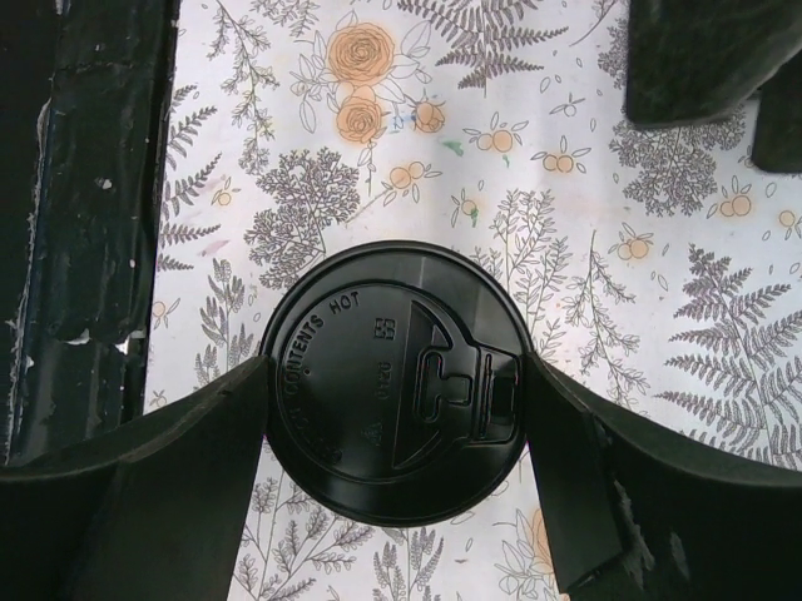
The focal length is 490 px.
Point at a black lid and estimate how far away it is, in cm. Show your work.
Position in the image: (395, 396)
Edge pixels: (395, 243), (395, 526)
Size in the image = 526 - 243 = 283 px
Real size ~ 8.6 cm
Distance = focal length * real size / size in the image = 490 * 8.6 / 283 = 14.9 cm
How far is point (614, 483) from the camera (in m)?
0.083
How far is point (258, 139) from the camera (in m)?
0.287
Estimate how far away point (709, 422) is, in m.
0.251
